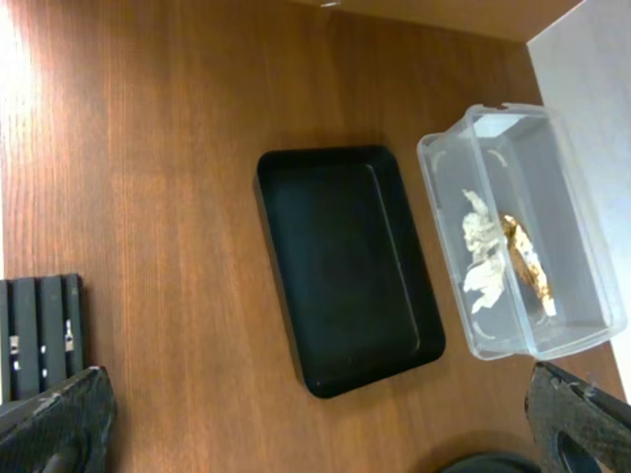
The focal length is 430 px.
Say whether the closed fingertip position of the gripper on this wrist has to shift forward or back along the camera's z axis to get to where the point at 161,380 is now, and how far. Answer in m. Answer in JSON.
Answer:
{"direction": "forward", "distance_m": 0.321}

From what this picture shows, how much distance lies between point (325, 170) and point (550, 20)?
0.523 meters

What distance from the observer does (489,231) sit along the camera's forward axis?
582mm

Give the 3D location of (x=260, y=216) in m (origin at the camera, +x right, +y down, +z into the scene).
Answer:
(-0.063, -0.023, 0.495)

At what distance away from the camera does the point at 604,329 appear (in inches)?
21.67

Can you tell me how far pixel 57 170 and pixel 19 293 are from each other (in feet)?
0.411

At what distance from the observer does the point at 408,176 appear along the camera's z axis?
59.5cm

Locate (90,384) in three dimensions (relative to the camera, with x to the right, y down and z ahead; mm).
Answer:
(-46, 30, 87)

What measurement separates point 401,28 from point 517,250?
38.2cm

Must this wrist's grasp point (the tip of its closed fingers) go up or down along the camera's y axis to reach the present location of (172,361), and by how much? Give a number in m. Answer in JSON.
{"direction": "down", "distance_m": 0.090}

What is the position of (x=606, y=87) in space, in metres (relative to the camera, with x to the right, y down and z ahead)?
(0.465, -0.238, 0.664)

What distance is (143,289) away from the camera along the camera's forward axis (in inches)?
16.92

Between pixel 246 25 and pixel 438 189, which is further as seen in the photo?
pixel 438 189

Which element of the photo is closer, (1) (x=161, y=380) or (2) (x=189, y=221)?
(1) (x=161, y=380)

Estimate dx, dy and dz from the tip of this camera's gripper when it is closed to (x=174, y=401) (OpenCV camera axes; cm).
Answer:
(-13.9, 12.7, 32.1)

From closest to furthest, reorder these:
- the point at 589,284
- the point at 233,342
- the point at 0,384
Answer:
the point at 0,384
the point at 233,342
the point at 589,284

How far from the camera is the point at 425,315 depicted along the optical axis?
0.534 m

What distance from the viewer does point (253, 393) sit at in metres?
0.447

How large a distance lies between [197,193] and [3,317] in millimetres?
209

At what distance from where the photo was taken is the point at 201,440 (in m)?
0.418

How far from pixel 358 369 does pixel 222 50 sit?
16.54 inches

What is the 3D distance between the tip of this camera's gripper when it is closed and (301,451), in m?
0.407

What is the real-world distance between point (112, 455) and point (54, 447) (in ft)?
1.234

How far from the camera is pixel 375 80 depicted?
613mm

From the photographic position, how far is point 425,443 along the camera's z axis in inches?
20.04

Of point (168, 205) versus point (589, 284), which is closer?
point (168, 205)

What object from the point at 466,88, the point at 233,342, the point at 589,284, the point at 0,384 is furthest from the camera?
the point at 466,88
